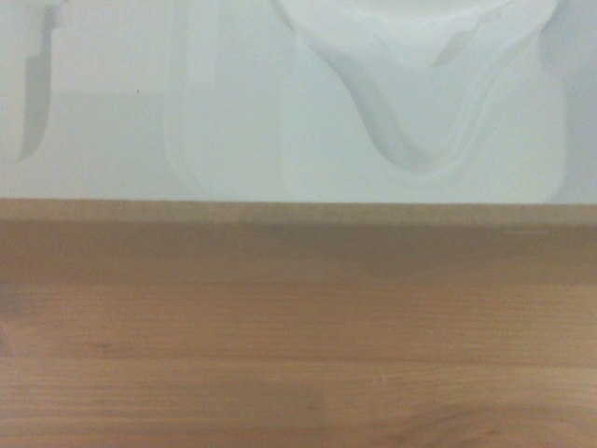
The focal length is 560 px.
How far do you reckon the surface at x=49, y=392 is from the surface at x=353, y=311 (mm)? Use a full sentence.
The surface at x=49, y=392 and the surface at x=353, y=311 are 126 millimeters apart.
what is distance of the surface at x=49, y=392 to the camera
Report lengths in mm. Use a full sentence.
The distance from the camera to the surface at x=49, y=392 comes out to 228 millimeters.
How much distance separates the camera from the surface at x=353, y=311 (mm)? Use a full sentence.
Looking through the camera, the surface at x=353, y=311 is about 230 millimeters away.
